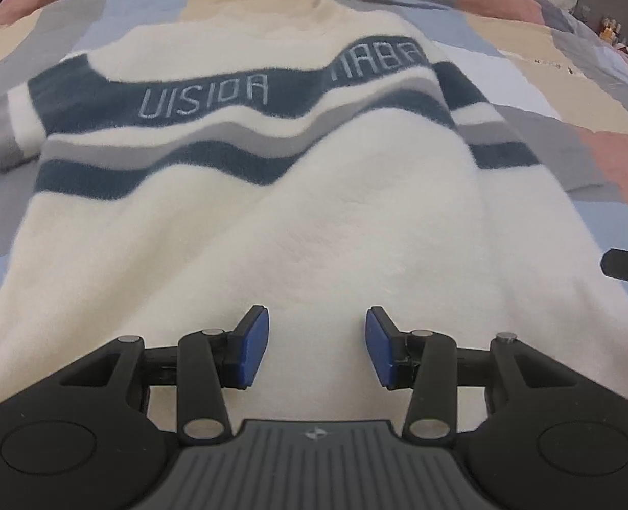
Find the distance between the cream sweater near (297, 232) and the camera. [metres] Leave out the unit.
0.195
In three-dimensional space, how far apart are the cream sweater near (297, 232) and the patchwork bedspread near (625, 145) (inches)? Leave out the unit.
22.3
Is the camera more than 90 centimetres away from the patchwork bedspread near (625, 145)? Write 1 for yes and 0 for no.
0
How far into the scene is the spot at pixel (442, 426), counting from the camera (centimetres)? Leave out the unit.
6.3
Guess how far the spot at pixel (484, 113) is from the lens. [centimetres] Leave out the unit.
35.9
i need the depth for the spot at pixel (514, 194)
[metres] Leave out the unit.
0.291
